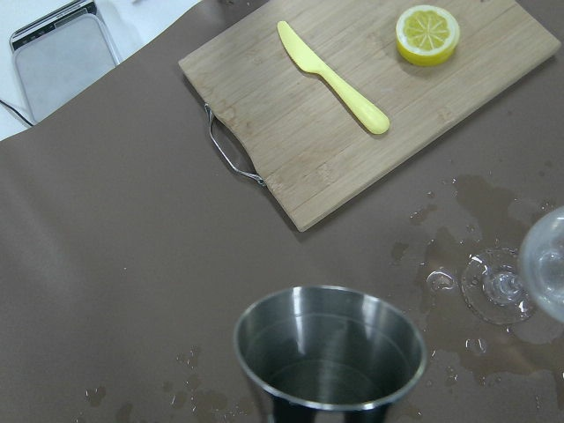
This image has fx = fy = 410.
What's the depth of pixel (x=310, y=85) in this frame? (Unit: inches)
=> 17.1in
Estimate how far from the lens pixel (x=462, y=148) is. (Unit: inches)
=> 16.3in
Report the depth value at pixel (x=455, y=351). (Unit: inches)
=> 14.5in
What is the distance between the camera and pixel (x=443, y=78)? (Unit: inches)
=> 16.5in
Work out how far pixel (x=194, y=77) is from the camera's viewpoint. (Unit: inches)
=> 17.8in
